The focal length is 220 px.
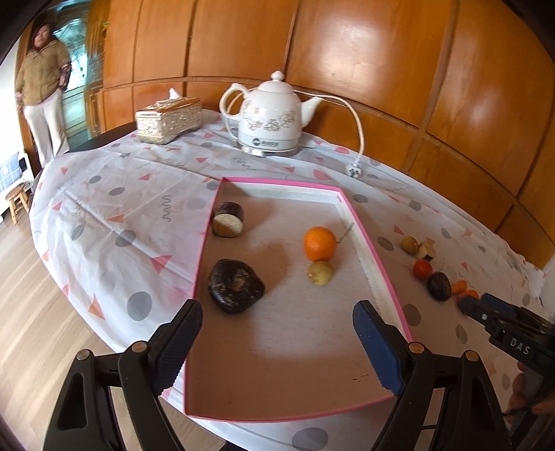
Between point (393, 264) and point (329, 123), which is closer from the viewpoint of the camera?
point (393, 264)

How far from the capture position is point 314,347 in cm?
16.3

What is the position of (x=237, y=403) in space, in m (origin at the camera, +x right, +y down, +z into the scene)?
(-0.030, 0.129, 0.118)

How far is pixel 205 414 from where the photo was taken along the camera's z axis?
106 millimetres

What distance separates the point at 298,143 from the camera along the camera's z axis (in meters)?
0.543

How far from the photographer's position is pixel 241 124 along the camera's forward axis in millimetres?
445

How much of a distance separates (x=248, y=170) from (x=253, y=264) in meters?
0.222

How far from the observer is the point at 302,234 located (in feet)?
0.900

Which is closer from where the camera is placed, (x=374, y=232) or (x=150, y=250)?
(x=150, y=250)

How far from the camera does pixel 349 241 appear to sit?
0.280 meters

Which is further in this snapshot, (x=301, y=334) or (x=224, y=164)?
(x=224, y=164)

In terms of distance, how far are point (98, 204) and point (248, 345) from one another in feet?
1.041

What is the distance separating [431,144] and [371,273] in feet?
1.424

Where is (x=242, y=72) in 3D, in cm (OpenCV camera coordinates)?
(-10.3, -45.6, 52.4)

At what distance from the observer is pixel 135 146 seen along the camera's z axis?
0.461m

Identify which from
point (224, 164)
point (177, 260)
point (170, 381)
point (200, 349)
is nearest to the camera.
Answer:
point (170, 381)

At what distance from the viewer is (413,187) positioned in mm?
466

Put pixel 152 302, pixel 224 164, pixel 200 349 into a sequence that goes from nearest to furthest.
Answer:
pixel 200 349 < pixel 152 302 < pixel 224 164

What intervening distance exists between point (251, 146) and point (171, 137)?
226 millimetres

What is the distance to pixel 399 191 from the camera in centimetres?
45.2

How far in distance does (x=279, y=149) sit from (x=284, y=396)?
446 mm

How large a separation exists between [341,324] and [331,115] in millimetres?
503

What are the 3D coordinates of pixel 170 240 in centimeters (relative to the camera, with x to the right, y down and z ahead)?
(-12.7, 1.6, 23.6)
